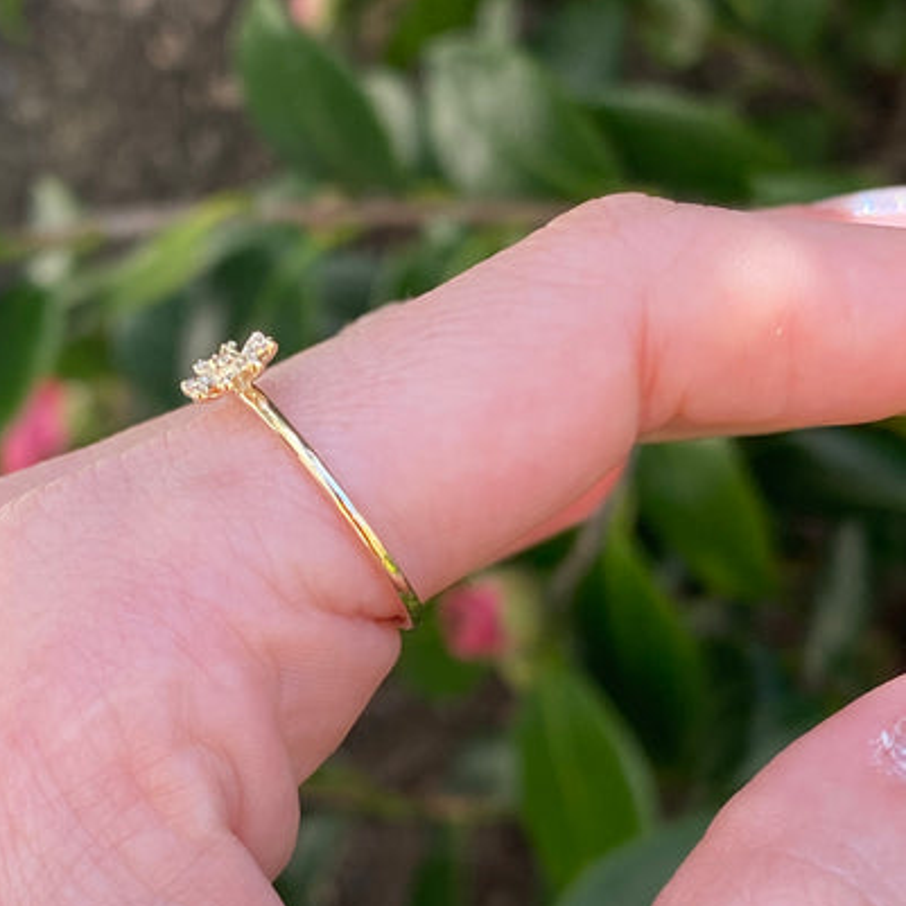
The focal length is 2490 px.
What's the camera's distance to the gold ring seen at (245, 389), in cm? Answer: The camera is 15.4 cm from the gold ring seen at (245, 389).
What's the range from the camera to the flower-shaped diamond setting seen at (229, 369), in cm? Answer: 15.4 cm, roughly.
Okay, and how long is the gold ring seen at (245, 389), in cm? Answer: 2.0 cm or so.
